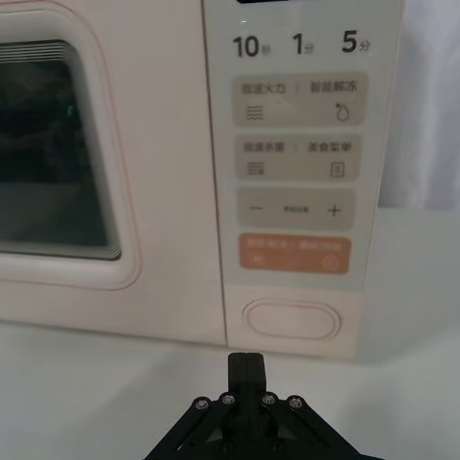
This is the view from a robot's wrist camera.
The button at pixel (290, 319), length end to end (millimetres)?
57 mm
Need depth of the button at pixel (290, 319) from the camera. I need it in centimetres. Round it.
22 cm
